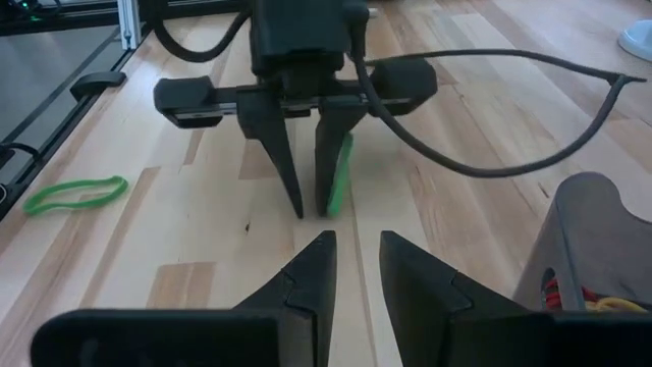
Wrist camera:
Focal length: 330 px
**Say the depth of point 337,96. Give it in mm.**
225 mm

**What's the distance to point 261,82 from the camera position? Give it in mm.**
222 mm

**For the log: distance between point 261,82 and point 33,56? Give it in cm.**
48.4 cm

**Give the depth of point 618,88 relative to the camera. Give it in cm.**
32.2 cm

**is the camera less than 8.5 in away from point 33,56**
no

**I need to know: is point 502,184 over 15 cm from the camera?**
yes

